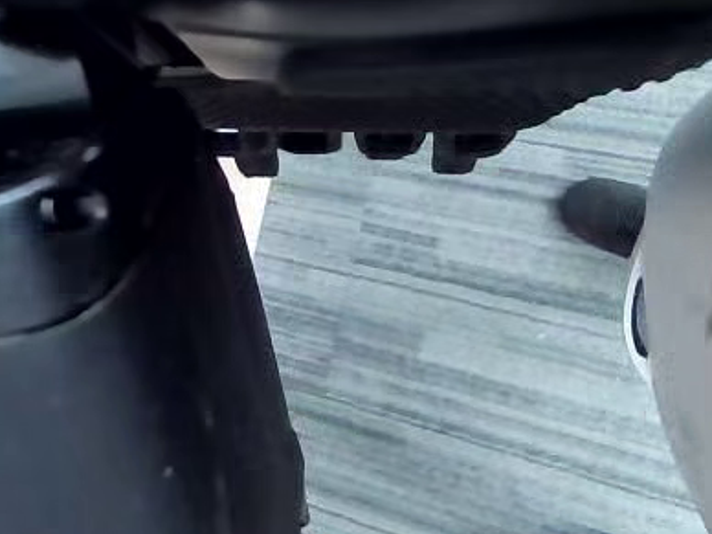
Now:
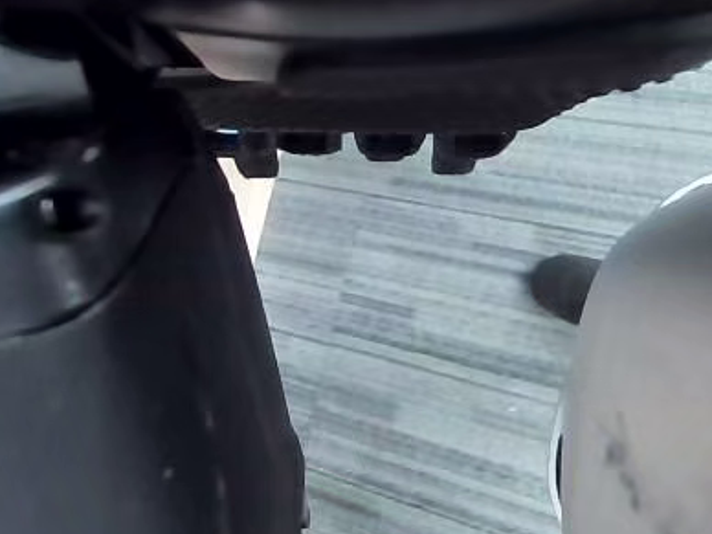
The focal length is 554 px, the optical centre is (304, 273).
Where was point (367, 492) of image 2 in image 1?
[393, 420]
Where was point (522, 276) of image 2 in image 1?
[550, 202]
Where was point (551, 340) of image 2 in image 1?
[579, 266]
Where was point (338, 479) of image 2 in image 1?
[362, 409]
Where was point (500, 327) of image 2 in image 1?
[527, 254]
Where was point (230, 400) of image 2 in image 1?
on the gripper
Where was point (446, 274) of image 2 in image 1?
[473, 201]
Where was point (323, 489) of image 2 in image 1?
[348, 418]
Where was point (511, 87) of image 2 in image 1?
on the gripper
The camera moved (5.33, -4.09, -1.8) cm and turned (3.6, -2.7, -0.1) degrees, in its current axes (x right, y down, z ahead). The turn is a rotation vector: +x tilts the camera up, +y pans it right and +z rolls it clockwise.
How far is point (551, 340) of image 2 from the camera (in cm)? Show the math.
Match in image 1: (579, 266)
Lens distortion: small
Corrected for the turn = (579, 266) rotated by (-3.6, 2.7, 0.1) degrees = (613, 302)
Shift in x = 613 - 551 = 62 px
Pixels from centre = 613 - 304 = 309 px
Depth = (focal length × move right - pixels from centre × move ahead) / shift = (554 × 5.33 - 309 × (-1.8)) / 62 = (2952.82 - (-556.2)) / 62 = 3509.02 / 62 = 56.6 cm
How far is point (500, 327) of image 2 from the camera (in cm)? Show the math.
Match in image 1: (527, 254)
Lens distortion: small
Corrected for the turn = (527, 254) rotated by (-3.6, 2.7, 0.1) degrees = (558, 289)
Shift in x = 558 - 500 = 58 px
Pixels from centre = 558 - 304 = 254 px
Depth = (focal length × move right - pixels from centre × move ahead) / shift = (554 × 5.33 - 254 × (-1.8)) / 58 = (2952.82 - (-457.2)) / 58 = 3410.02 / 58 = 58.8 cm
